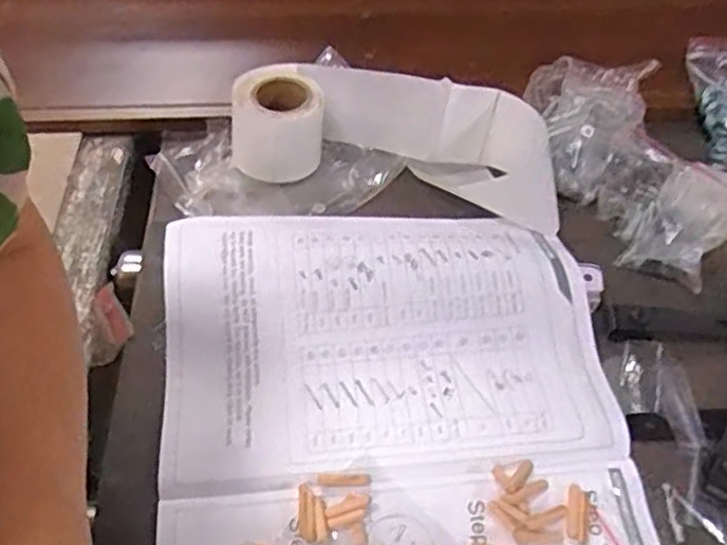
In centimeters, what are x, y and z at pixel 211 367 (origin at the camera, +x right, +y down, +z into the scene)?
(-10.2, 6.3, 47.3)

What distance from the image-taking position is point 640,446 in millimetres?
446

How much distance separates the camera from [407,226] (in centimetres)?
53.6

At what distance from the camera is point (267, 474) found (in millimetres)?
423

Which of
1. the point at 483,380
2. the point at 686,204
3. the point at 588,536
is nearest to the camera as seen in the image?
the point at 588,536

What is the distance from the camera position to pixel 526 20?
70.2 centimetres

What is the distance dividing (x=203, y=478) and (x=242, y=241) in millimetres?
171

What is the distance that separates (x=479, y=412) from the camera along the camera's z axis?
452 mm

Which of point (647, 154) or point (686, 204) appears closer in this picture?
point (686, 204)

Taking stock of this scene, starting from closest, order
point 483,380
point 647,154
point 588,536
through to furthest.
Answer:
point 588,536, point 483,380, point 647,154

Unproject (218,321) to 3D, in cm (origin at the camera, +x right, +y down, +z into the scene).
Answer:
(-10.1, 3.4, 48.7)

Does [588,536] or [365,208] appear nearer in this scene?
[588,536]

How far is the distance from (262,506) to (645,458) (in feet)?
0.76

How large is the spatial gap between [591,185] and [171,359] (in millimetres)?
352

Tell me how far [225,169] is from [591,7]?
408mm

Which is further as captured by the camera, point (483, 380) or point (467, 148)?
point (467, 148)

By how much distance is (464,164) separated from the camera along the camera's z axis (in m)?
0.59

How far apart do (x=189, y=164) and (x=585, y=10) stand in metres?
0.42

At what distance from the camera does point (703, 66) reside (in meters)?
0.63

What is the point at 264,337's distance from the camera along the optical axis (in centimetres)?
48.1

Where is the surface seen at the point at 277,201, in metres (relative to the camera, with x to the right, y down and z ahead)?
(-0.069, -0.055, 0.562)

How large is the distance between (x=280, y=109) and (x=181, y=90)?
0.14 metres

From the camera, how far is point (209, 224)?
1.715 ft
